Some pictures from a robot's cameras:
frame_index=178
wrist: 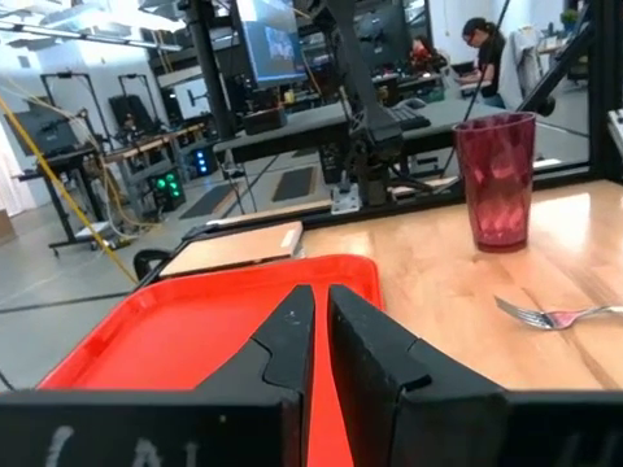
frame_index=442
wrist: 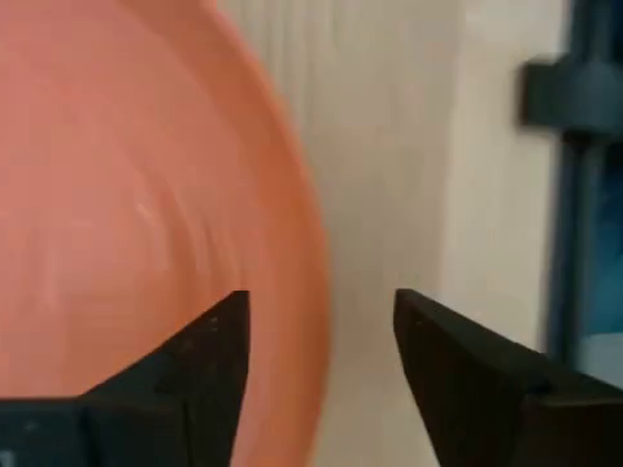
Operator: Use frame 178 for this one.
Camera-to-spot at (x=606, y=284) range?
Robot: 17.1 in.
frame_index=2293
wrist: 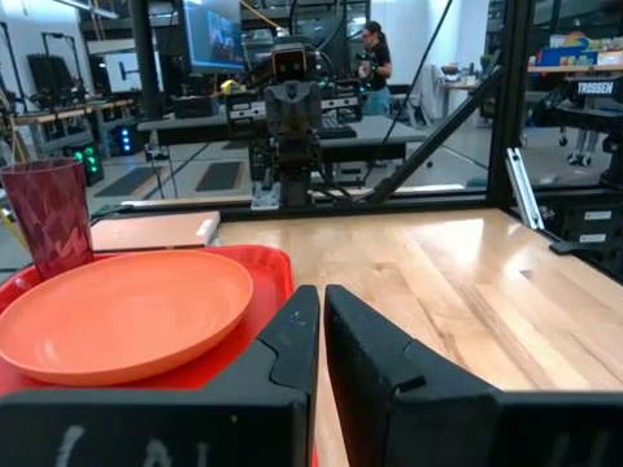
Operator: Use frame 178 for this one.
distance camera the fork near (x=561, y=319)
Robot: I'd say 15.6 in.
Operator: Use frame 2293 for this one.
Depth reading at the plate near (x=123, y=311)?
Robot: 18.2 in.
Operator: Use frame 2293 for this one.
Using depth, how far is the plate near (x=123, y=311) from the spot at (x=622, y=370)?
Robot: I'd say 19.0 in.
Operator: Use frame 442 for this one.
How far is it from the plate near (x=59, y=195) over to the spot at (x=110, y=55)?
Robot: Around 2.0 in, point to point.
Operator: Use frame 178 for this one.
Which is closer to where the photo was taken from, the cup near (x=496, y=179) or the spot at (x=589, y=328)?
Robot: I'd say the spot at (x=589, y=328).
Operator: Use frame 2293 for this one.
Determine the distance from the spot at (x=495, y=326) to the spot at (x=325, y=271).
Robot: roughly 8.5 in
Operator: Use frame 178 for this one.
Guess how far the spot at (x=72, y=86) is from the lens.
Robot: It's 198.4 in away.
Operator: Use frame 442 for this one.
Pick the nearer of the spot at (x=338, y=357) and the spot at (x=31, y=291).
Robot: The spot at (x=31, y=291) is closest.
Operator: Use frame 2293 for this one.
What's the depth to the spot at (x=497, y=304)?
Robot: 18.6 in from the camera.
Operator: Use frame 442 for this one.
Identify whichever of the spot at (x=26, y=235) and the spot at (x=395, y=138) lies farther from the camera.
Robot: The farther one is the spot at (x=395, y=138).
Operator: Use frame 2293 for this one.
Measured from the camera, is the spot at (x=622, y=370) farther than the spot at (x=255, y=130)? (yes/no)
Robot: No
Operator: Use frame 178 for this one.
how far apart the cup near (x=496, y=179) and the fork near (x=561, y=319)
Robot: approx 7.4 in
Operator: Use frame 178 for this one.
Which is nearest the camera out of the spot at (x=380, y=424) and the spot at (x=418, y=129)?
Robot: The spot at (x=380, y=424) is nearer the lens.
